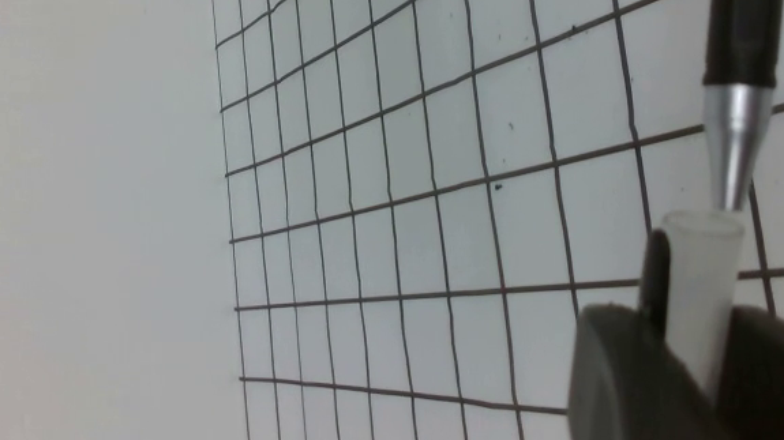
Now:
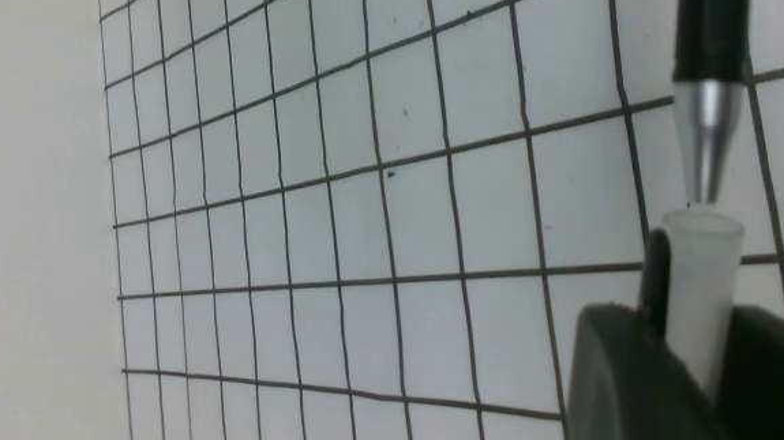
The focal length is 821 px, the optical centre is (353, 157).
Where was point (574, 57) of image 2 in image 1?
[683, 68]
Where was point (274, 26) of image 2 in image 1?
[381, 47]
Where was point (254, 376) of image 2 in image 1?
[366, 384]
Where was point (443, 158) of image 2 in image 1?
[551, 170]
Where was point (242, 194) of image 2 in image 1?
[351, 208]
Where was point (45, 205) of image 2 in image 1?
[168, 221]
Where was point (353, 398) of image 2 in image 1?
[465, 406]
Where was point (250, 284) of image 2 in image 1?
[361, 295]
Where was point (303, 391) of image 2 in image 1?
[415, 399]
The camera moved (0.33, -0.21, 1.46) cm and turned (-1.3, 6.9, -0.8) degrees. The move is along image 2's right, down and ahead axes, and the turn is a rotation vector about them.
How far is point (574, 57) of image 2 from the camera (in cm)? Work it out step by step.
Same point in image 1: (683, 68)
Lens distortion: small
Corrected for the turn = (683, 68) rotated by (1.3, -6.9, 0.8) degrees = (575, 57)
Shift in x = 575 - 574 = 1 px, too small to triangulate
Estimated depth ≈ 27.3 cm
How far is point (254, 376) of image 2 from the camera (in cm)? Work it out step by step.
Same point in image 1: (366, 384)
Lens distortion: small
Corrected for the turn = (366, 384) rotated by (1.3, -6.9, 0.8) degrees = (264, 365)
Shift in y = 365 - 376 = -11 px
Pixels from centre = 365 - 157 = 208 px
Depth = (focal length × move down - pixels from centre × move ahead) / shift = (821 × (-0.21) - 208 × 1.46) / (-11) = (-172.41 - 303.68) / (-11) = -476.09 / (-11) = 43.3 cm
